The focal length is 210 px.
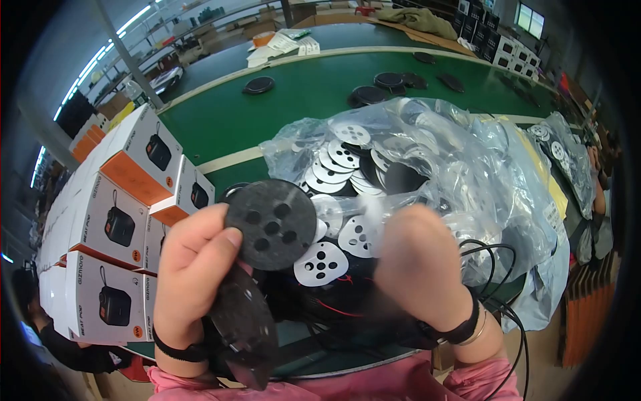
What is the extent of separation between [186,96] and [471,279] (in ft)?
3.240

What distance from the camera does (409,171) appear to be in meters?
0.277

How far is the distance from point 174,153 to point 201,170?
0.492 ft

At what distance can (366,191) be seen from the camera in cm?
28.5

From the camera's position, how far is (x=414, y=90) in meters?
0.464

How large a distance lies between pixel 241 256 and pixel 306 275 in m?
0.108

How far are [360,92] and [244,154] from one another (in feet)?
1.086

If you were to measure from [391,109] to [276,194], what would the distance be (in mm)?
332

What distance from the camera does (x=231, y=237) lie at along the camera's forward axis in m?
0.118

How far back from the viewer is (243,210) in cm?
12.4

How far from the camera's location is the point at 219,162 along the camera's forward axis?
40.7 cm

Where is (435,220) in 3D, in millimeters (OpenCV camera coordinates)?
(93, 12, 136)

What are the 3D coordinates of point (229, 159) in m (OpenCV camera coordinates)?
(-0.177, -0.096, 0.404)

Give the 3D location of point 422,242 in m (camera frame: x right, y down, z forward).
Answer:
(0.078, 0.027, 0.130)

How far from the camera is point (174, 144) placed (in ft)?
0.857

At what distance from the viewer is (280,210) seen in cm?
13.0

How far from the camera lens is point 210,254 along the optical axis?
102 mm
